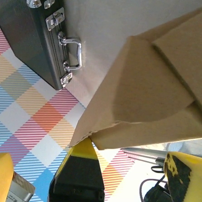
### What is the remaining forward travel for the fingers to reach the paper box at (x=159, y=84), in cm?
Close to 1.0 cm.

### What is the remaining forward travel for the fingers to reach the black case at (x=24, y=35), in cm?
Close to 31.9 cm.

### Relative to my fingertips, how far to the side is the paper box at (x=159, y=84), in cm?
For the paper box at (x=159, y=84): 3.4 cm right.

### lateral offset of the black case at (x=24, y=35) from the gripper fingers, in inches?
About 5.2 in left.

